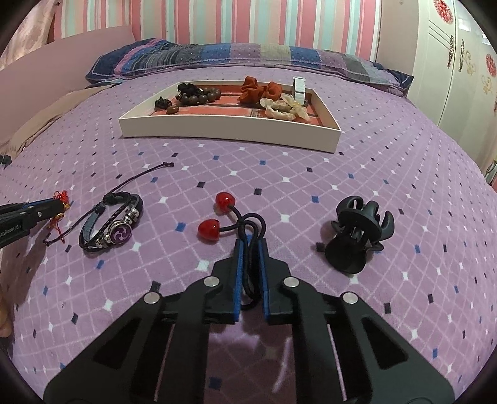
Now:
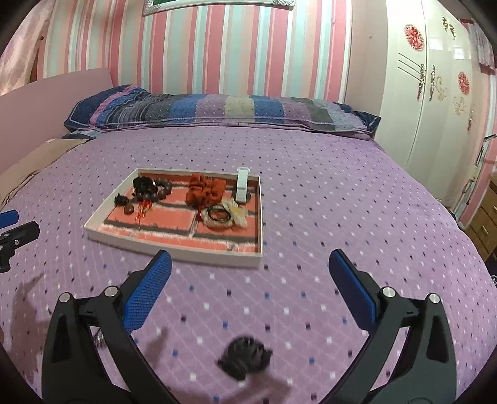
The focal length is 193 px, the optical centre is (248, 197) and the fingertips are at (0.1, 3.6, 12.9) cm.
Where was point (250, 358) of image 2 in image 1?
[374, 219]
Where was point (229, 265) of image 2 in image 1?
[301, 147]
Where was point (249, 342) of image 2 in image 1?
[359, 206]
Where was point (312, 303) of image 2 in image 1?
[397, 190]
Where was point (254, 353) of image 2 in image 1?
[375, 215]
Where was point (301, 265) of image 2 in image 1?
[374, 158]
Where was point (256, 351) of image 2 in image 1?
[376, 213]
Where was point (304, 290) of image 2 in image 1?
[385, 178]
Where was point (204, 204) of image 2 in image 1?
[262, 97]
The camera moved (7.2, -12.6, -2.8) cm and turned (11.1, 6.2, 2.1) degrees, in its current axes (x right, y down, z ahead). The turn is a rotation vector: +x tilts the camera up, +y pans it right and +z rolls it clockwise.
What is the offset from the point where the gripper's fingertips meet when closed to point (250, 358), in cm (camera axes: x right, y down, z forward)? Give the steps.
Same point in image 1: (374, 219)
Lens distortion: too large to triangulate
Depth by eye ≈ 14.0 cm
Right of the camera ≈ 0.3 cm
Down from the camera ≈ 15.8 cm
Offset = (right, down, depth) − fingertips = (0.3, 15.8, 14.0) − (0.1, 3.6, 12.9) = (0.2, 12.2, 1.1) cm
Between the fingers? no
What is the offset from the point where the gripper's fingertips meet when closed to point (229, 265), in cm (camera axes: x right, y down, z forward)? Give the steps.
Same point in image 1: (301, 147)
Lens distortion: too large to triangulate
Depth by eye ≈ 28.1 cm
Right of the camera ≈ -2.9 cm
Down from the camera ≈ 10.4 cm
Offset = (right, down, depth) − fingertips = (-2.9, 10.4, 28.1) − (0.1, 3.6, 12.9) = (-3.0, 6.8, 15.2) cm
Between the fingers? no
